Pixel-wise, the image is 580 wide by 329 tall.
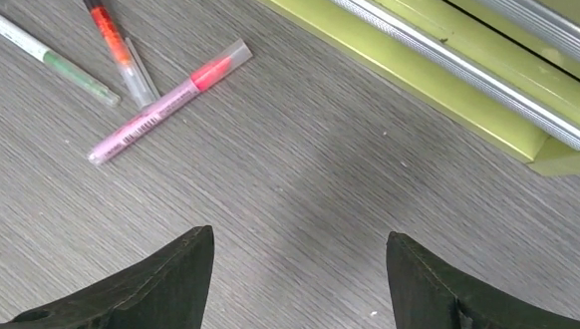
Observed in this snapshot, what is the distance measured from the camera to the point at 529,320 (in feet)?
0.234

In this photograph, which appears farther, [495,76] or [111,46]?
[111,46]

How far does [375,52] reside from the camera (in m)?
0.245

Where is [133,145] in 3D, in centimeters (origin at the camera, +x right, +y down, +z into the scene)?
(-9.8, -1.2, 27.6)

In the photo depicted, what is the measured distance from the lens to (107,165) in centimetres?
27.7

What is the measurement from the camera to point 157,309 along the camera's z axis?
97 millimetres

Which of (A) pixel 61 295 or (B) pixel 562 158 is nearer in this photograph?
(B) pixel 562 158

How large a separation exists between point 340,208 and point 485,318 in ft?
0.614

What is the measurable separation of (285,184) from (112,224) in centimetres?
11.3

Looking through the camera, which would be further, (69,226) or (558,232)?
(69,226)

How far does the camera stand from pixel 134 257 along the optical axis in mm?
271

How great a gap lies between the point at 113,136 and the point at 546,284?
274 millimetres

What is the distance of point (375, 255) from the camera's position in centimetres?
25.5

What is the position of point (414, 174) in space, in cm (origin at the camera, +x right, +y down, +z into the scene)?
(7.4, 0.6, 25.6)

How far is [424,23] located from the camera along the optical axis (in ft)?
0.608

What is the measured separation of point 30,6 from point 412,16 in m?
0.246

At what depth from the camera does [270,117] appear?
0.876 feet
